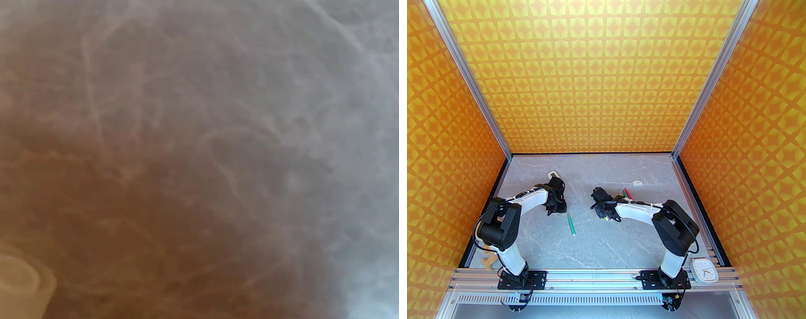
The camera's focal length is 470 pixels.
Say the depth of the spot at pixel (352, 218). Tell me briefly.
8.1 cm or so.
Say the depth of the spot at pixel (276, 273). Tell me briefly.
8.2 cm or so.
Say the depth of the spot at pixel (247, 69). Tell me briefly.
7.8 cm or so.
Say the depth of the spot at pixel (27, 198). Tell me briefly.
7.9 cm or so.
